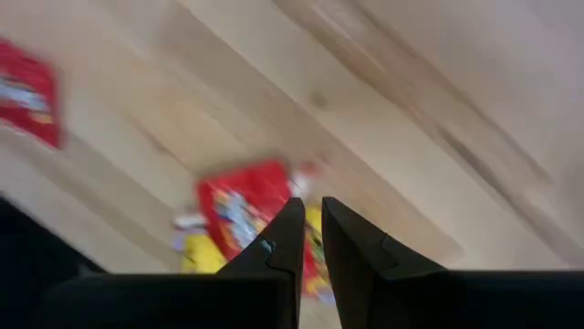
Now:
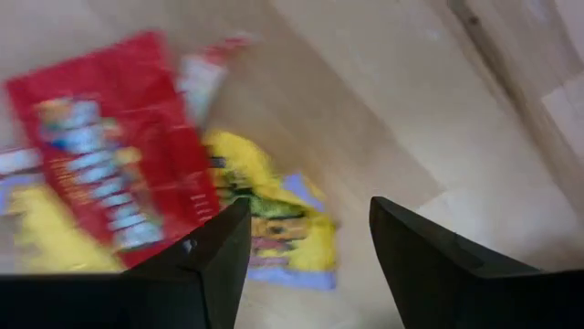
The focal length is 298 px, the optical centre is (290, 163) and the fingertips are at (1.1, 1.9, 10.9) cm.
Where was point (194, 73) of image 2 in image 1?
[299, 180]
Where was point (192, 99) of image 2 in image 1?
[297, 194]
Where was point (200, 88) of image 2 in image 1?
[301, 187]
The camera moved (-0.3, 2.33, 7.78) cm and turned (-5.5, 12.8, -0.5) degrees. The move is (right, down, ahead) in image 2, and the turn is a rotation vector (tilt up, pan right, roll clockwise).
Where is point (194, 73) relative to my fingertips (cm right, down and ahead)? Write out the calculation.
Match in image 1: (299, 180)
Lens distortion: small
Corrected for the turn = (299, 180) rotated by (5.5, -12.8, 0.5) degrees = (232, 151)
Shift in y = 151 - 73 = 78 px
Pixels from centre = 151 - 163 = -12 px
Depth = (focal length * move down - pixels from centre * move ahead) / shift = (298 * 2.33 - (-12) * 7.78) / 78 = (694.34 - (-93.36)) / 78 = 787.7 / 78 = 10.1 cm
Right of the camera = (x - centre x) * depth / focal length = (194 - 290) * 10.1 / 298 = -3.3 cm
Down from the camera = (y - centre y) * depth / focal length = (73 - 163) * 10.1 / 298 = -3.1 cm
Offset = (right, down, depth) - fingertips = (-3.3, -3.1, 10.1) - (1.1, 1.9, 10.9) = (-4.4, -5.0, -0.8) cm
Between the fingers? no
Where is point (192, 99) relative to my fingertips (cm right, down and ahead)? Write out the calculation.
Match in image 1: (297, 194)
Lens distortion: small
Corrected for the turn = (297, 194) rotated by (5.5, -12.8, 0.5) degrees = (230, 165)
Shift in y = 165 - 99 = 66 px
Pixels from centre = 165 - 163 = 2 px
Depth = (focal length * move down - pixels from centre * move ahead) / shift = (298 * 2.33 - 2 * 7.78) / 66 = (694.34 - 15.56) / 66 = 678.78 / 66 = 10.3 cm
Right of the camera = (x - centre x) * depth / focal length = (192 - 290) * 10.3 / 298 = -3.4 cm
Down from the camera = (y - centre y) * depth / focal length = (99 - 163) * 10.3 / 298 = -2.2 cm
Offset = (right, down, depth) - fingertips = (-3.4, -2.2, 10.3) - (1.1, 1.9, 10.9) = (-4.5, -4.1, -0.6) cm
Between the fingers? no
